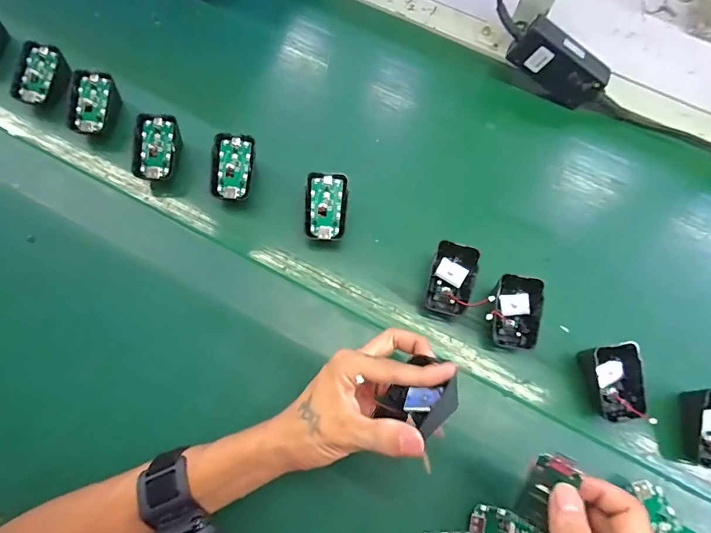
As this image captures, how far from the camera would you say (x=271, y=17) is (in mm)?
679

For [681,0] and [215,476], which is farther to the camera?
[681,0]

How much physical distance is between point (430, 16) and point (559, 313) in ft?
1.585

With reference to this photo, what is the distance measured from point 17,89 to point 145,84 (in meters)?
0.161

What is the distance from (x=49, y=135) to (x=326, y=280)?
1.208 ft

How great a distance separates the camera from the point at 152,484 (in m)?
0.286

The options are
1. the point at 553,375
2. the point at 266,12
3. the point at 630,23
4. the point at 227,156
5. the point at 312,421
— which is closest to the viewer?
the point at 312,421

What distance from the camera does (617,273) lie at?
0.593 metres

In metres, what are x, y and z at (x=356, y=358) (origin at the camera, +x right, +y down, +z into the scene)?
(0.001, 0.068, 0.303)

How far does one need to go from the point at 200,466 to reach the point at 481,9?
64.0 centimetres

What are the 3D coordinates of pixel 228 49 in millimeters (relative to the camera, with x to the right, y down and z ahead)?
(-205, -350, 660)

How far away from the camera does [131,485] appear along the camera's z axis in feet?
0.944

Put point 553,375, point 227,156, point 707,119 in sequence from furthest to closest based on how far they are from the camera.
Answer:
point 707,119, point 227,156, point 553,375

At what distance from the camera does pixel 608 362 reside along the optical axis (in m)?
0.385

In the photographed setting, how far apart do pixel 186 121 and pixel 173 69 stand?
78mm

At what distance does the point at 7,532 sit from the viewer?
0.917 feet

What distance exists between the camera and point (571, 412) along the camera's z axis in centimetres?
38.3

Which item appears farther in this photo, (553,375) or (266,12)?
(266,12)

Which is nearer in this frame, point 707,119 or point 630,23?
point 707,119

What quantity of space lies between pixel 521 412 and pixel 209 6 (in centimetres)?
67.2

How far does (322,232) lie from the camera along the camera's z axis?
415 millimetres

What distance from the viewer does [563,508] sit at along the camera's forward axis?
0.851 ft

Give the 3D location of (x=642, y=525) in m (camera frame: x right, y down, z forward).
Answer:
(0.174, 0.157, 0.247)
